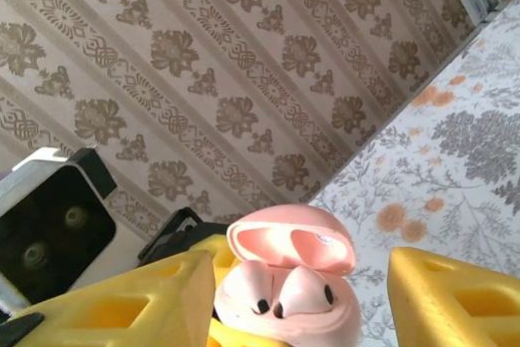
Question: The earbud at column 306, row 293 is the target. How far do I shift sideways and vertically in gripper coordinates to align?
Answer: Right: 0.002 m; down: 0.024 m.

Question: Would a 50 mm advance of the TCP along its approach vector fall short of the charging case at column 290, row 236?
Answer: No.

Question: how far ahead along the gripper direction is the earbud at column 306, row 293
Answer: 0.013 m.

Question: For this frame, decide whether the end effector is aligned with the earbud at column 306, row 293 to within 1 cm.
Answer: No.

